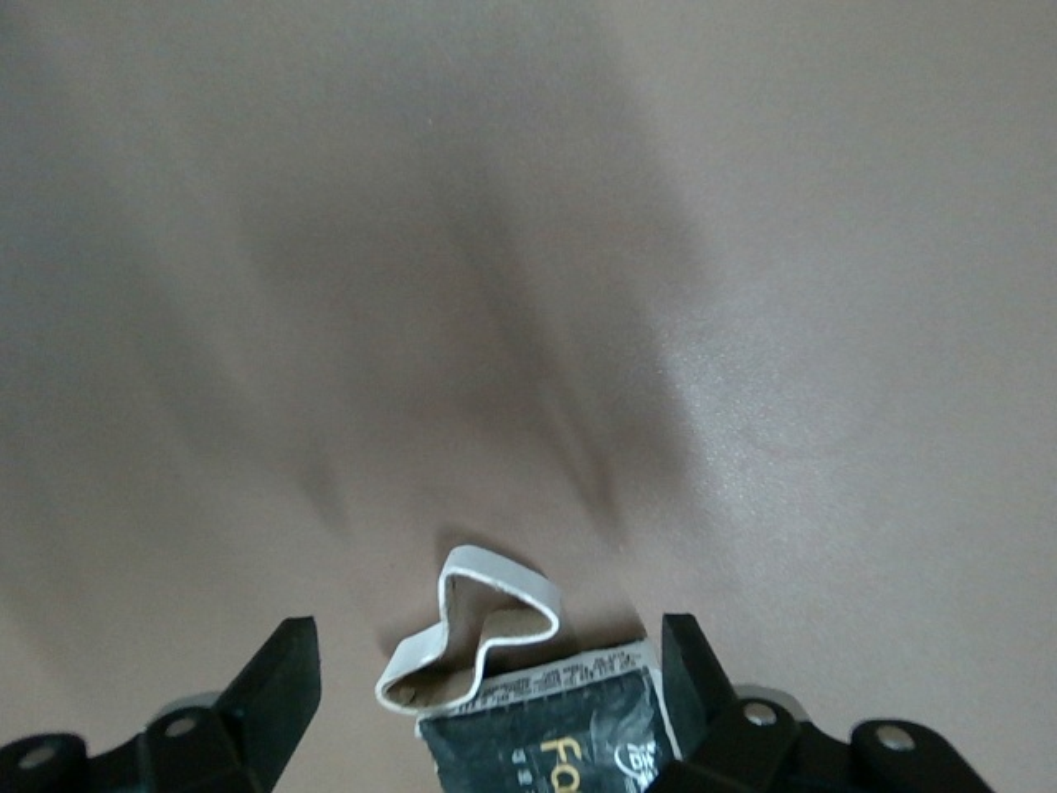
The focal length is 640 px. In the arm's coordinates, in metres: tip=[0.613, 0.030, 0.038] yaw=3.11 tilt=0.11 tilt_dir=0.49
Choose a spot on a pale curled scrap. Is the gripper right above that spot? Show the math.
Pale curled scrap: pixel (471, 620)
Where the gripper would land: (505, 580)
Offset right in the picture ≈ -0.012 m
Offset up in the picture ≈ -0.018 m
Picture right, in the arm's axes = (cos(yaw), sin(yaw)) = (cos(3.11), sin(3.11)) = (-1.000, 0.032)
Picture up, in the arm's axes = (-sin(yaw), cos(yaw)) = (-0.032, -1.000)
Move = offset right × picture right + offset up × picture up = -0.012 × (-1.000, 0.032) + (-0.018) × (-0.032, -1.000) = (0.013, 0.018) m
Goal = tip + move = (0.613, 0.030) + (0.013, 0.018) = (0.626, 0.048) m
Distance to move = √(0.013² + 0.018²) = 0.022 m
Lined up (within 0.02 m)? 0.022 ≥ 0.02, so no
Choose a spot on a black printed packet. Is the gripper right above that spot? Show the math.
Black printed packet: pixel (545, 734)
Where the gripper would land: (505, 580)
Offset right in the picture ≈ 0.013 m
Offset up in the picture ≈ -0.041 m
Picture right, in the arm's axes = (cos(yaw), sin(yaw)) = (cos(3.11), sin(3.11)) = (-1.000, 0.032)
Picture up, in the arm's axes = (-sin(yaw), cos(yaw)) = (-0.032, -1.000)
Move = offset right × picture right + offset up × picture up = 0.013 × (-1.000, 0.032) + (-0.041) × (-0.032, -1.000) = (-0.012, 0.041) m
Goal = tip + move = (0.613, 0.030) + (-0.012, 0.041) = (0.601, 0.071) m
Distance to move = √((-0.012)² + 0.041²) = 0.043 m
Lined up (within 0.02 m)? 0.043 ≥ 0.02, so no
